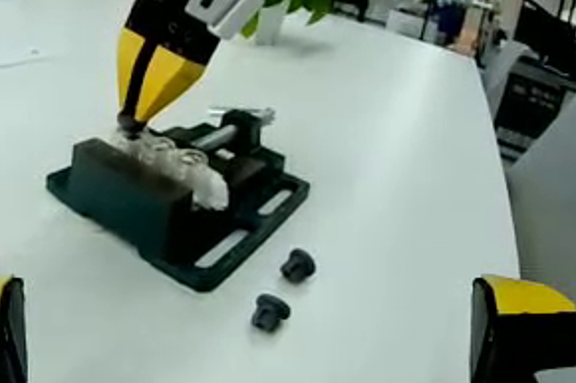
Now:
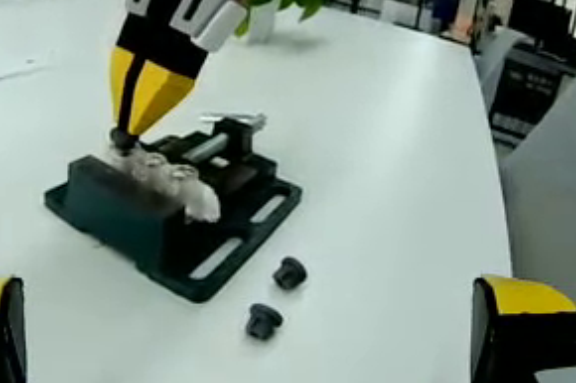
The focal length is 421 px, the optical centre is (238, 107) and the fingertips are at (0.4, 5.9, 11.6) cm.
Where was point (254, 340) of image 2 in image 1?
[260, 331]
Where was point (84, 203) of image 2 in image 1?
[87, 187]
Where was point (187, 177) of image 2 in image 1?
[196, 162]
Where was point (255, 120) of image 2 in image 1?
[263, 113]
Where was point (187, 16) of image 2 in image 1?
[205, 3]
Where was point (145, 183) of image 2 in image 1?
[152, 167]
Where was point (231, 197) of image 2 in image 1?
[237, 189]
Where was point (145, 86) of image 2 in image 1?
[157, 72]
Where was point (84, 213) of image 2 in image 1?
[87, 197]
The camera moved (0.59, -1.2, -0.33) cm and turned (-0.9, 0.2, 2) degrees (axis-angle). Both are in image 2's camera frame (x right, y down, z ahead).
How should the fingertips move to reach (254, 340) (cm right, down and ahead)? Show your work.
In image 1: (260, 331)
Lens distortion: too large to triangulate
Depth ≈ 19.9 cm
Right of the camera ≈ 0.9 cm
Down from the camera ≈ 12.4 cm
Offset = (right, down, depth) - fingertips = (0.9, 12.4, 19.9) - (0.4, 5.9, 11.6) = (0.5, 6.5, 8.3) cm
Would closing now pinch that exact spot? no
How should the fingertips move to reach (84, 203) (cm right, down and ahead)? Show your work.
In image 1: (87, 187)
Lens distortion: too large to triangulate
Depth ≈ 24.6 cm
Right of the camera ≈ -9.6 cm
Down from the camera ≈ 6.0 cm
Offset = (right, down, depth) - fingertips = (-9.6, 6.0, 24.6) - (0.4, 5.9, 11.6) = (-10.0, 0.1, 13.0) cm
Would closing now pinch that exact spot? no
